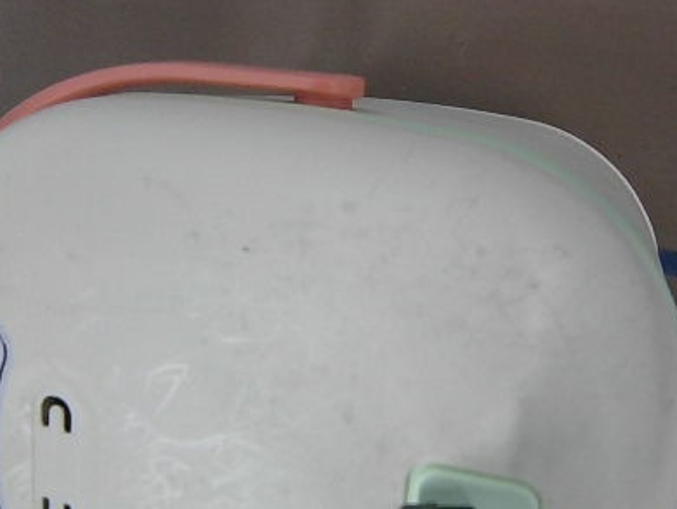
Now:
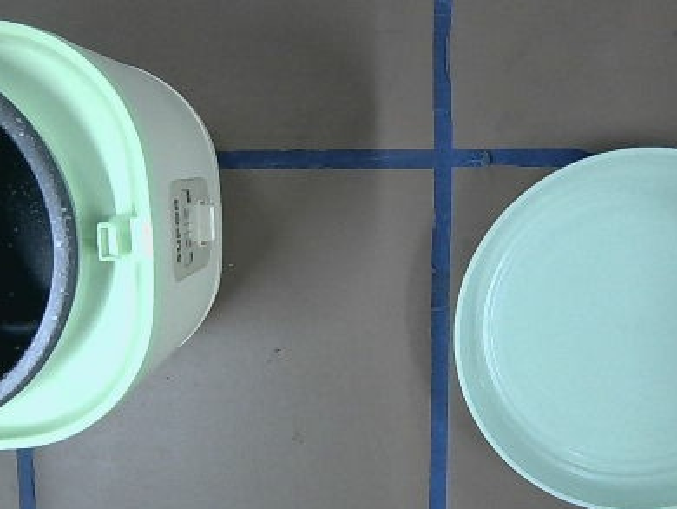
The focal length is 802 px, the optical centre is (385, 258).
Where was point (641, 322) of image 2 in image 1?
out of view
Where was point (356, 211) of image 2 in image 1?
out of view
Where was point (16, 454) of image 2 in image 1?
out of view
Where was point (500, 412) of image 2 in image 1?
out of view
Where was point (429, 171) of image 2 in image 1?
out of view
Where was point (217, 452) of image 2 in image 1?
out of view
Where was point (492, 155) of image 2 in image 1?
out of view
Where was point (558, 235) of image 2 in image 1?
out of view
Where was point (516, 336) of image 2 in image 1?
out of view
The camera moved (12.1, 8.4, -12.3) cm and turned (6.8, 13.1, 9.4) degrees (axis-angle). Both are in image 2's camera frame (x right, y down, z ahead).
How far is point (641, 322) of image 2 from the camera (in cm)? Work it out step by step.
In image 1: out of view, so can't triangulate
Depth ≈ 44.6 cm
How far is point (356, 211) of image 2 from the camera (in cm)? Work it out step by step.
In image 1: out of view, so can't triangulate
Depth ≈ 45.2 cm
